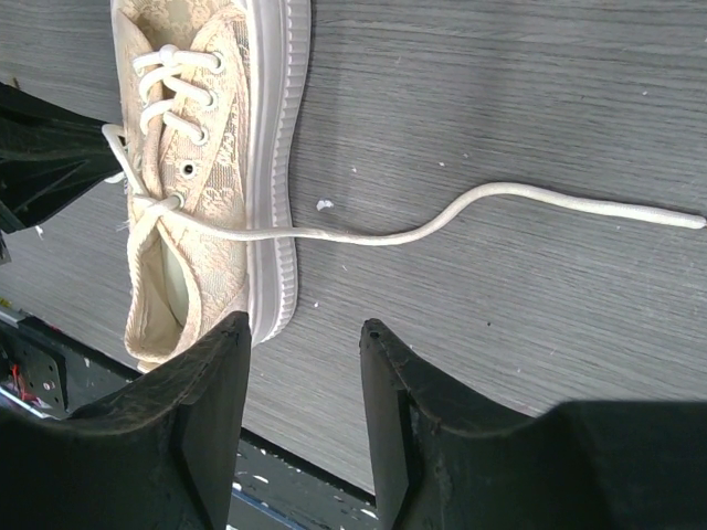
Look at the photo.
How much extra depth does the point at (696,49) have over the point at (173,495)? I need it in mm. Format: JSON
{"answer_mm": 116}
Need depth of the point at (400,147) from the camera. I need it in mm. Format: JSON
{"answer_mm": 234}
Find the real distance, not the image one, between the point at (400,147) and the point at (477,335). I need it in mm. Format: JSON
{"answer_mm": 103}
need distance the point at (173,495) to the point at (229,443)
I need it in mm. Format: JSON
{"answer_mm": 43}
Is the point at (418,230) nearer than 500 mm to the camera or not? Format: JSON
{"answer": true}
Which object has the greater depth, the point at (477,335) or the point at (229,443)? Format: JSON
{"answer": "point at (477,335)"}
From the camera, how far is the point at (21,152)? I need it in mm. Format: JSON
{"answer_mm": 195}
